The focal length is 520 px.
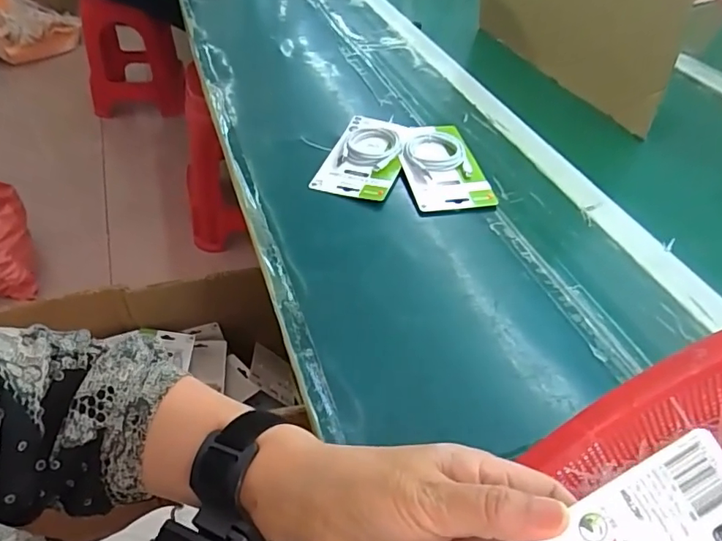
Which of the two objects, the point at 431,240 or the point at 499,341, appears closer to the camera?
the point at 499,341

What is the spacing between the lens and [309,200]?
658mm

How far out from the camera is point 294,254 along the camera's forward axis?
590 millimetres

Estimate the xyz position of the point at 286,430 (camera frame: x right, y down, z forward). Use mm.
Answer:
(-41, 87, 279)

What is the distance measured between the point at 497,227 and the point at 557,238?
6.8 cm

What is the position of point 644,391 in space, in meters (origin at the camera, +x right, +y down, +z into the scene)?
(0.166, 0.071, 0.314)

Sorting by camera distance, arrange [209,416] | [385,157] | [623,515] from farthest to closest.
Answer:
[385,157]
[209,416]
[623,515]

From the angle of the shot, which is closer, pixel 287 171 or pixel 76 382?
pixel 76 382

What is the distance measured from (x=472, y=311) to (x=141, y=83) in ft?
7.338

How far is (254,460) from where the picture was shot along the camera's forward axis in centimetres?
26.2

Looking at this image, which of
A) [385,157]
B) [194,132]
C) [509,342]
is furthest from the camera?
[194,132]

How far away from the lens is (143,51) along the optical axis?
225.7cm

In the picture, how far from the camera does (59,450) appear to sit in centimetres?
29.2

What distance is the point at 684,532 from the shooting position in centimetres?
21.7

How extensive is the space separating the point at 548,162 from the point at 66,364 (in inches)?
25.53

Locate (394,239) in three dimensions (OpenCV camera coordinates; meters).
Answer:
(0.037, -0.035, 0.594)

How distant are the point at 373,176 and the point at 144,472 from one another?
1.550ft

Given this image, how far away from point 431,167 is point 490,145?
133 millimetres

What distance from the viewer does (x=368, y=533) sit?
231mm

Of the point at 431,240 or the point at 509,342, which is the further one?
the point at 431,240

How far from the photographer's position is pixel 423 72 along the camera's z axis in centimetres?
93.2

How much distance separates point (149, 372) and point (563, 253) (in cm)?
46.6

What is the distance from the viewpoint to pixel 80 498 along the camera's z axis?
318 millimetres
